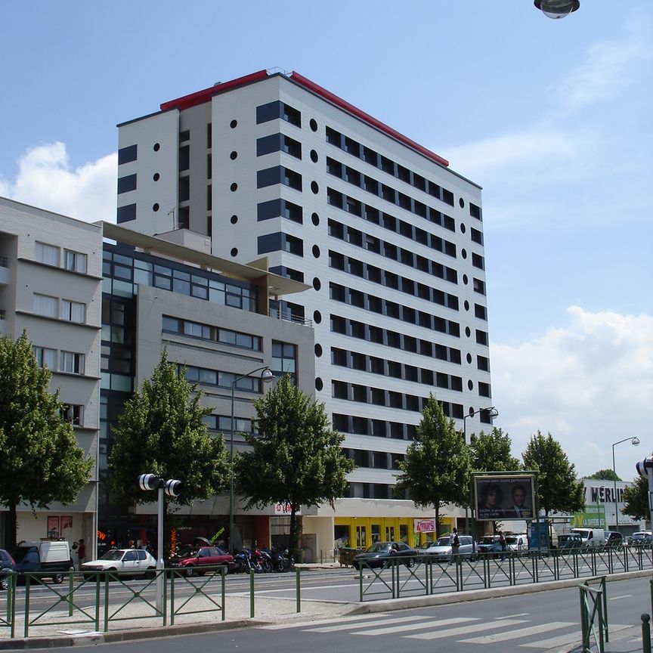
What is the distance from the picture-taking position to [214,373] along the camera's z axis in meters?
50.0

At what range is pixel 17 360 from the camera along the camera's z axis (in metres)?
35.7

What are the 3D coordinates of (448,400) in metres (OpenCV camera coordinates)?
(10.47, 6.32, 74.88)

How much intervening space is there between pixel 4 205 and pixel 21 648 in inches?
1142

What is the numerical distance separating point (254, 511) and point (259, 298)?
13.3m

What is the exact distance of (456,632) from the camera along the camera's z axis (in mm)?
16312

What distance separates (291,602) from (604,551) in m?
15.4

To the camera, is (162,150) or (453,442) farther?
(162,150)

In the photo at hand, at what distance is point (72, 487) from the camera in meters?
36.1

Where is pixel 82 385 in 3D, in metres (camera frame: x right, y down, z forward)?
(-11.73, 2.82, 42.00)

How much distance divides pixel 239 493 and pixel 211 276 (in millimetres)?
13056

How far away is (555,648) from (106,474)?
3283 centimetres

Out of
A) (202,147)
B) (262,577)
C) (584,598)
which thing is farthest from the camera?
(202,147)

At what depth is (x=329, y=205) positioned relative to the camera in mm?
64125

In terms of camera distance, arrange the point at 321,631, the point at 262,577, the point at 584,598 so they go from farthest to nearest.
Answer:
the point at 262,577 > the point at 321,631 > the point at 584,598

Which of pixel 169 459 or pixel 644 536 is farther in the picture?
pixel 644 536

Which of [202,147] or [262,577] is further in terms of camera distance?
[202,147]

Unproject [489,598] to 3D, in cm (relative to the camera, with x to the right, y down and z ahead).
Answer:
(453, 758, 2428)

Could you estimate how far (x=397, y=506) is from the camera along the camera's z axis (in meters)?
65.7

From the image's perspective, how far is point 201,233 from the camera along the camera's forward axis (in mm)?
63188

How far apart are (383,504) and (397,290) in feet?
56.6

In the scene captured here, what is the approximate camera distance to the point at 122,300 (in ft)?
151

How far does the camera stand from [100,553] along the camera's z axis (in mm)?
43125
